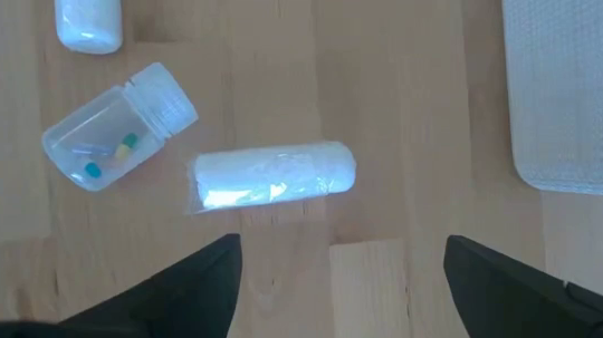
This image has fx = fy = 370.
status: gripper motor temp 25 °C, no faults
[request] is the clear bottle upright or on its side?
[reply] Lying on its side
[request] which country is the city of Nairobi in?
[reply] Nairobi is in Kenya.
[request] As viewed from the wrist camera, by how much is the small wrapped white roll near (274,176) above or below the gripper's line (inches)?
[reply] 0.2 inches up
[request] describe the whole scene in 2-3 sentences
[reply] Dark gripper fingers reach in from the bottom over a light wooden surface. A plastic-wrapped white roll is near the middle, with a clear bottle containing a few small green and yellow pieces to its left. Part of another white item shows at the top left, and a white textured tray-like object is cut off at the right edge.
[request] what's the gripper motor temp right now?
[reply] The gripper motor is at 25 °C.
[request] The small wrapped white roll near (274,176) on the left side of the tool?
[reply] Yes
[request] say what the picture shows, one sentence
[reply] A wrist camera view of a wooden surface with a white roll in clear wrap, a clear bottle holding a few small colored pieces, and parts of other white items at the edges.
